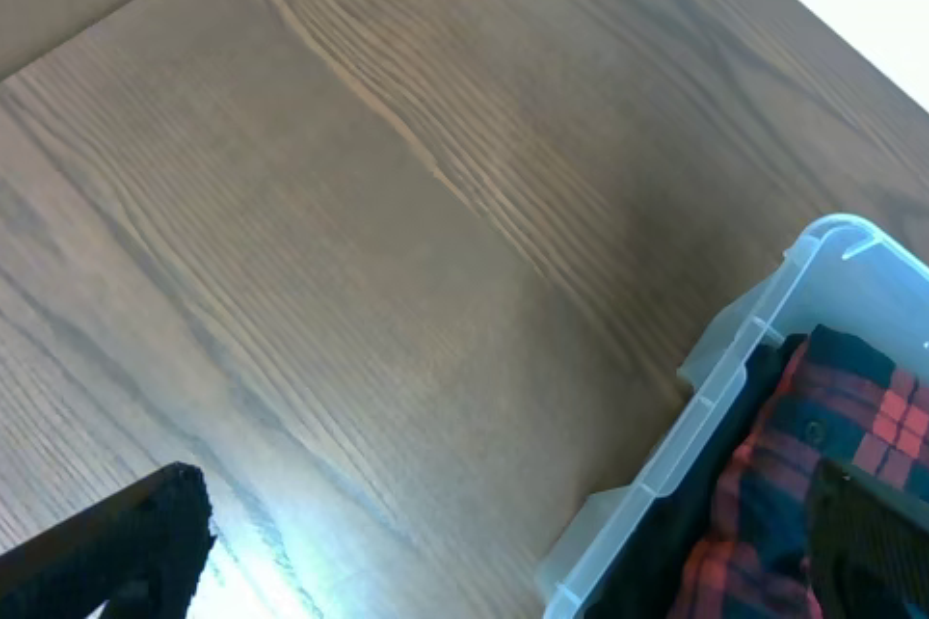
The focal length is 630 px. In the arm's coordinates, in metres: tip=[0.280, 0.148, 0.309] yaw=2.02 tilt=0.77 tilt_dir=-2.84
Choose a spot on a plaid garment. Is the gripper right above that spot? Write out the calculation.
Plaid garment: at (854, 413)
Spot straight below the gripper: (417, 475)
Gap right in the image ≈ 0.236 m
Gap up in the image ≈ 0.035 m
Image right, in the arm's axes = (cos(yaw), sin(yaw)) = (cos(2.02), sin(2.02)) = (-0.434, 0.901)
Image up, in the arm's axes = (-sin(yaw), cos(yaw)) = (-0.901, -0.434)
Move = gap right × image right + gap up × image up = 0.236 × (-0.434, 0.901) + 0.035 × (-0.901, -0.434) = (-0.134, 0.197) m
Target = tip + move = (0.280, 0.148) + (-0.134, 0.197) = (0.146, 0.345) m
Length of the move = √((-0.134)² + 0.197²) = 0.238 m
Lined up (within 0.02 m)? 0.238 ≥ 0.02, so no
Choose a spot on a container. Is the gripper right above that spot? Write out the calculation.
Container: at (849, 282)
Spot straight below the gripper: (417, 475)
Gap right in the image ≈ 0.241 m
Gap up in the image ≈ 0.109 m
Image right, in the arm's axes = (cos(yaw), sin(yaw)) = (cos(2.02), sin(2.02)) = (-0.434, 0.901)
Image up, in the arm's axes = (-sin(yaw), cos(yaw)) = (-0.901, -0.434)
Move = gap right × image right + gap up × image up = 0.241 × (-0.434, 0.901) + 0.109 × (-0.901, -0.434) = (-0.203, 0.170) m
Target = tip + move = (0.280, 0.148) + (-0.203, 0.170) = (0.077, 0.318) m
Length of the move = √((-0.203)² + 0.170²) = 0.265 m
Lined up (within 0.02 m)? 0.265 ≥ 0.02, so no
